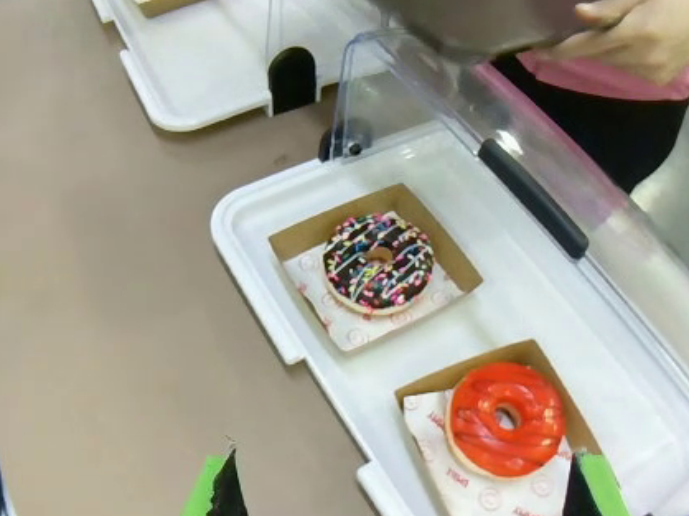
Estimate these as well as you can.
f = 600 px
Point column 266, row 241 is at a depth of 53.1 cm.
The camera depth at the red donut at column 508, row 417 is 43.1 cm.
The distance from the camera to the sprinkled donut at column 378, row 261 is 49.7 cm.
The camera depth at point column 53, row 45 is 72.8 cm.
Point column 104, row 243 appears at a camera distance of 54.0 cm.
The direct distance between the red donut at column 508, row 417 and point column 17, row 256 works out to 47.4 cm.
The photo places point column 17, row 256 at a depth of 52.7 cm.
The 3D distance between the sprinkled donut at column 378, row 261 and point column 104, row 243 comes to 26.2 cm.
